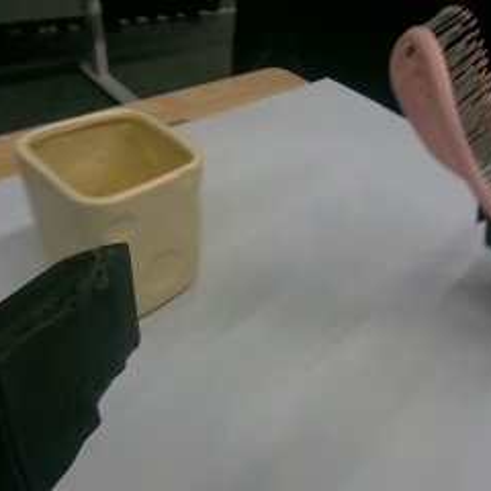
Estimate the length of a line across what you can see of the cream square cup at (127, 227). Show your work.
True size ≈ 13.1 cm
Edge pixels: (97, 113), (150, 311)
Size in the image = √((150 - 97)² + (311 - 113)²) = 205 px
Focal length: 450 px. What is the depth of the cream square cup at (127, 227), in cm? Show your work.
Distance from the camera = focal length × true size / size in the image = 450 × 13.1 / 205 = 28.8 cm
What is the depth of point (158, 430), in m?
0.25
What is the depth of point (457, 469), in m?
0.27
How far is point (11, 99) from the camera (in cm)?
154.6
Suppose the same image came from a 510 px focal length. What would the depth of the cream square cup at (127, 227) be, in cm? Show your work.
Distance from the camera = focal length × true size / size in the image = 510 × 13.1 / 205 = 32.6 cm
